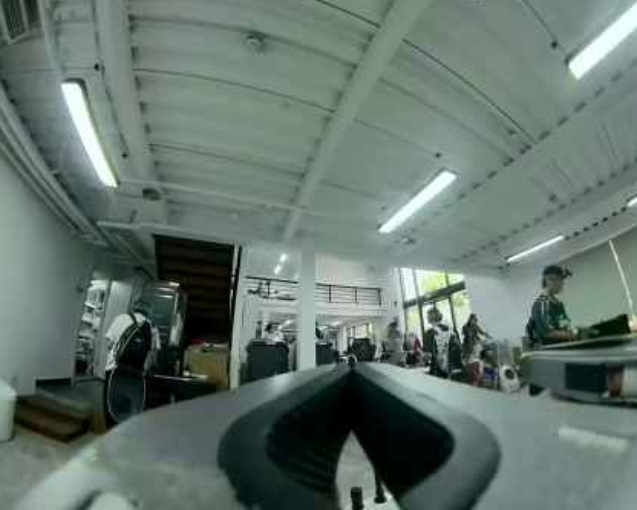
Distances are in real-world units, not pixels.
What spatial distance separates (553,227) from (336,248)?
3538mm

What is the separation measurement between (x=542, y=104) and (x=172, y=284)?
14.625 ft

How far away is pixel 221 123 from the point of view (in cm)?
168.3

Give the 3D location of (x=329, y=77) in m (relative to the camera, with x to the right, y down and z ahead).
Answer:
(0.052, -1.214, 1.332)

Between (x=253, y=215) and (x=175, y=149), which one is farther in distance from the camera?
(x=253, y=215)

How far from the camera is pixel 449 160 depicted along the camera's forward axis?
194.1 centimetres

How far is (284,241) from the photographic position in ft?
10.547

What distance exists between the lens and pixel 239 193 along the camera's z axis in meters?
2.567

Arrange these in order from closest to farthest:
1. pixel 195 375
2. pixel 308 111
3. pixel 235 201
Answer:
pixel 308 111 < pixel 195 375 < pixel 235 201

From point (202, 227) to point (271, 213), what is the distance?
3.137 feet

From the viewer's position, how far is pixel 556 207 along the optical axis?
94.08 inches

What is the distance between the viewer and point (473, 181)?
2180 millimetres

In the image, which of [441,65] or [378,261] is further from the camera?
[378,261]

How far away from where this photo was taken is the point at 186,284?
141.61 inches

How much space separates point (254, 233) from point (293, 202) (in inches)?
30.89

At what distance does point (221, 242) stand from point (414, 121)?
2.835 m

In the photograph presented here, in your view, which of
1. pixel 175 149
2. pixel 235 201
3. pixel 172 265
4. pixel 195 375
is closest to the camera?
pixel 175 149

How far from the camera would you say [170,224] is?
283.0 cm

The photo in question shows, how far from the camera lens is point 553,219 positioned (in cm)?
251.0

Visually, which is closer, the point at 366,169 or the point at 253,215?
the point at 366,169

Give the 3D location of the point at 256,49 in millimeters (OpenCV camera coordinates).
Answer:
(-419, -1264, 1130)

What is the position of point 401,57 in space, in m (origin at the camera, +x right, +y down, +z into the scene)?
(0.510, -1.287, 1.142)

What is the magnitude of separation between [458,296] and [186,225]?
19.659 feet
